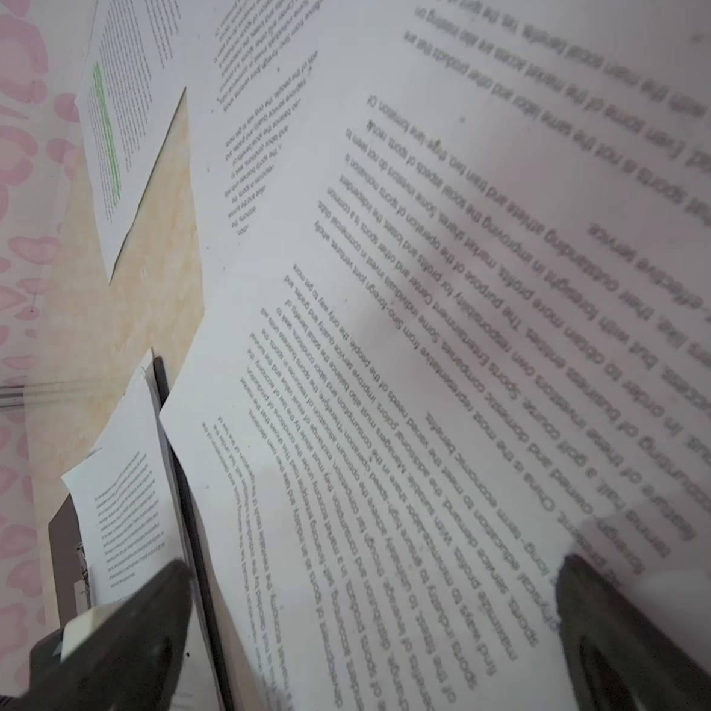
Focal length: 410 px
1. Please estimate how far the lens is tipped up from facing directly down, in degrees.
46
